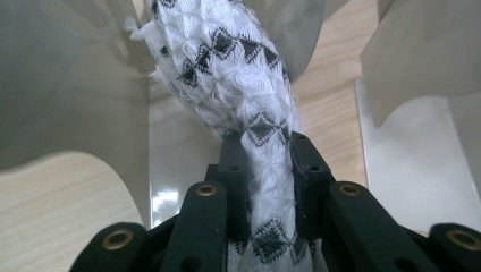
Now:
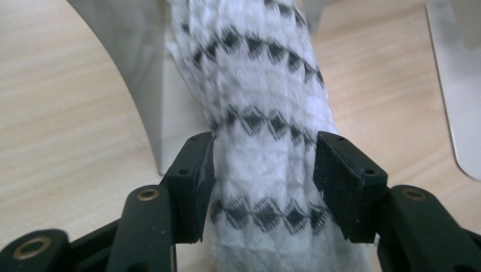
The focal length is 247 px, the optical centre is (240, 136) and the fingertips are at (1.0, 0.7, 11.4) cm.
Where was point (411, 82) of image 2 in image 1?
[341, 147]
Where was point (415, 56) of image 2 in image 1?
[345, 125]
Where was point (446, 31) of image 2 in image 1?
[368, 103]
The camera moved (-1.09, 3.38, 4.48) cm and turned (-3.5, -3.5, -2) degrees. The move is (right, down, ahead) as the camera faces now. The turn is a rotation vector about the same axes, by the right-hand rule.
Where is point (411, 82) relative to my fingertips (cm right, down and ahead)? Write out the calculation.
Match in image 1: (341, 147)
Lens distortion: small
Without the rotation = (341, 147) rotated by (3.5, 3.5, 2) degrees = (359, 136)
Disparity in y = 136 − 82 = 54 px
Pixels from centre = 136 − 136 = 0 px
Depth = (focal length × move down − pixels from centre × move ahead) ÷ disparity = (247 × 3.38 − 0 × 4.48) ÷ 54 = (834.86 − 0) ÷ 54 = 834.86 ÷ 54 = 15.5 cm
Right of the camera = (x − centre x) × depth ÷ focal length = (411 − 240) × 15.5 ÷ 247 = 10.7 cm
Down from the camera = (y − centre y) × depth ÷ focal length = (82 − 136) × 15.5 ÷ 247 = -3.4 cm
From the fingertips = (right, down, depth) − fingertips = (10.7, -3.4, 15.5) − (1.0, 0.7, 11.4) = (9.7, -4.1, 4.1) cm
Would closing now pinch that exact spot? no
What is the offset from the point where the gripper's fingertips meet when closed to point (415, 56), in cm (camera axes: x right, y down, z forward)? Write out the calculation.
Match in image 1: (345, 125)
Lens distortion: small
Without the rotation = (345, 125) rotated by (3.5, 3.5, 2) degrees = (364, 113)
Disparity in y = 113 − 56 = 57 px
Pixels from centre = 113 − 136 = -23 px
Depth = (focal length × move down − pixels from centre × move ahead) ÷ disparity = (247 × 3.38 − (-23) × 4.48) ÷ 57 = (834.86 − (-103.04)) ÷ 57 = 937.9 ÷ 57 = 16.5 cm
Right of the camera = (x − centre x) × depth ÷ focal length = (415 − 240) × 16.5 ÷ 247 = 11.7 cm
Down from the camera = (y − centre y) × depth ÷ focal length = (56 − 136) × 16.5 ÷ 247 = -5.3 cm
From the fingertips = (right, down, depth) − fingertips = (11.7, -5.3, 16.5) − (1.0, 0.7, 11.4) = (10.7, -6.0, 5.1) cm
Would closing now pinch that exact spot? no
